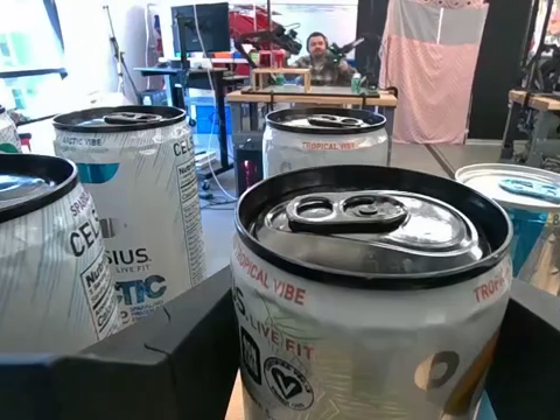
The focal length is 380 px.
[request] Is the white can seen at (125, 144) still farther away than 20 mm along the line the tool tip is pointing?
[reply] yes
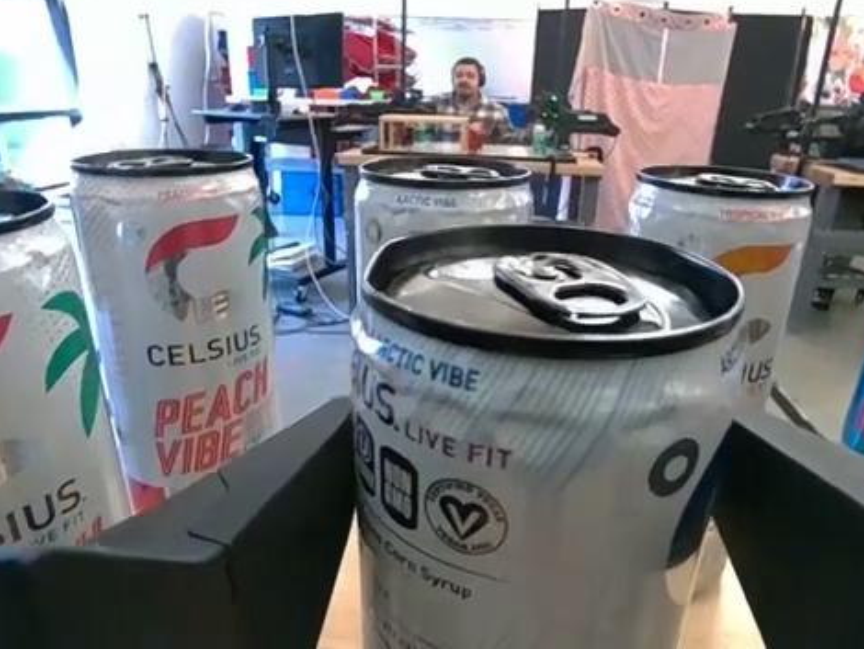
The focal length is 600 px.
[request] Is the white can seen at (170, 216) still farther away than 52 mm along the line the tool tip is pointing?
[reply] yes
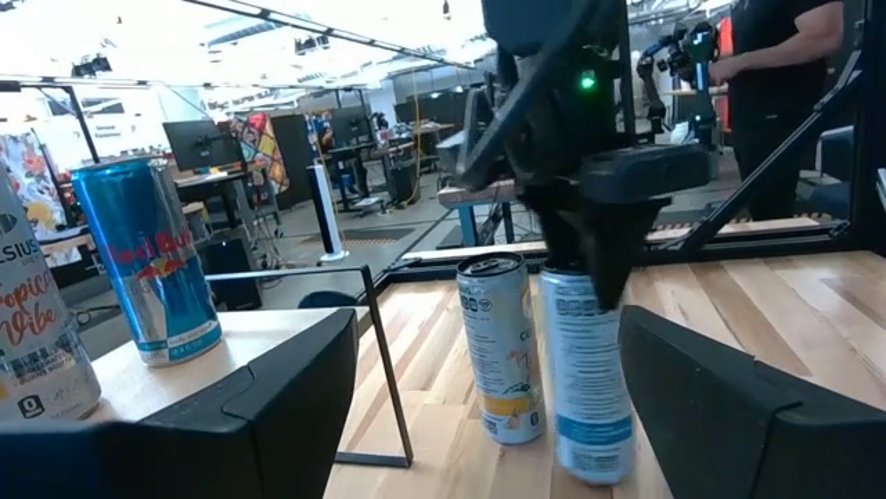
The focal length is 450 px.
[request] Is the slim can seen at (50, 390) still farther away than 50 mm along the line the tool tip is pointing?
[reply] yes
